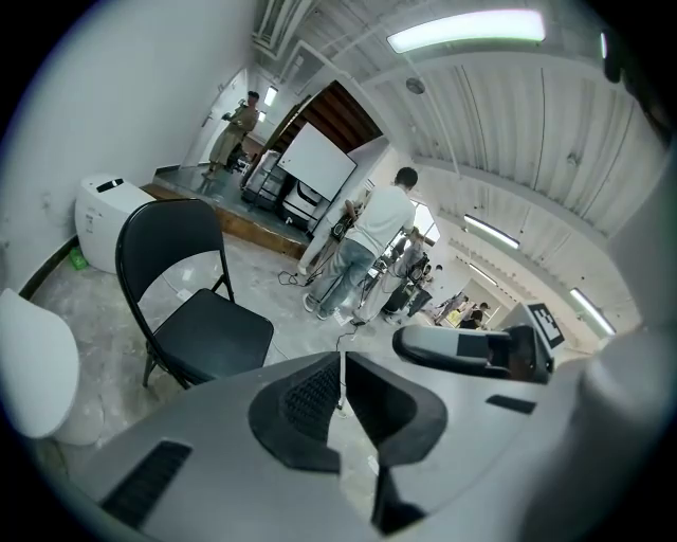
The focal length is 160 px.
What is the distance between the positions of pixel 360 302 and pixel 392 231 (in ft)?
5.508

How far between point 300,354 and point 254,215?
2.160 meters

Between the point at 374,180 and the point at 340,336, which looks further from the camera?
the point at 374,180

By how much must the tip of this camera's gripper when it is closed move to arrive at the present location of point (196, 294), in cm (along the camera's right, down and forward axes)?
(-64.7, 4.7, 44.8)

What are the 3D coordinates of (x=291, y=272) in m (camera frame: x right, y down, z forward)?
(-0.700, 0.007, 2.185)

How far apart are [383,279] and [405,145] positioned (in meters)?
2.415

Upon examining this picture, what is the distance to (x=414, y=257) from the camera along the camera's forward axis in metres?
1.947

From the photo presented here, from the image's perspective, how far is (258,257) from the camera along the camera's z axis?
1.940 meters

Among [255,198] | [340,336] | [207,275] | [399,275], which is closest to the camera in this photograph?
[207,275]

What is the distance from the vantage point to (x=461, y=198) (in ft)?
8.801

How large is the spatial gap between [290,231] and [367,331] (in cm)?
209.1

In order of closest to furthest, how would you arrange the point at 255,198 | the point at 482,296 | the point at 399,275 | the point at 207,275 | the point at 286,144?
1. the point at 207,275
2. the point at 399,275
3. the point at 255,198
4. the point at 286,144
5. the point at 482,296

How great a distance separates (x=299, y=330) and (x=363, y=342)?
0.864 metres

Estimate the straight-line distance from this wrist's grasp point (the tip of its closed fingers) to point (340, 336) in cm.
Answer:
170.7

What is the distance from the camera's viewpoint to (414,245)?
6.269 feet

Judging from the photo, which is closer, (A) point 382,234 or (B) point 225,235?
(A) point 382,234

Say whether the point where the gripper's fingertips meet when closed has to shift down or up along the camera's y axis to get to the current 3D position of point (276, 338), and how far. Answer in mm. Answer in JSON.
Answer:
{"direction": "down", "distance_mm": 467}

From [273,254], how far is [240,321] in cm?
183.5

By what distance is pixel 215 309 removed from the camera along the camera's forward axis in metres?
0.572

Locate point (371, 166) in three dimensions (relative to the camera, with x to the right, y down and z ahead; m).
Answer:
(0.545, -1.886, 2.527)

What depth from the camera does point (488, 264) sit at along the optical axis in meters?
3.940

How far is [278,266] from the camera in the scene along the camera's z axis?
2.113 meters

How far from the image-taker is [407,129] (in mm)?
2015

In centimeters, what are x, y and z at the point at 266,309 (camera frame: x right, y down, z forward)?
(-66.9, 33.4, 132.5)

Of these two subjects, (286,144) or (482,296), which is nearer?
(286,144)

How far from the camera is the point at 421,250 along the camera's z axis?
190.6 cm

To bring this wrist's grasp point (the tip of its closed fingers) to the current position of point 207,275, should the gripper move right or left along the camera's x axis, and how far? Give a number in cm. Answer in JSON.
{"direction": "left", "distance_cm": 116.2}
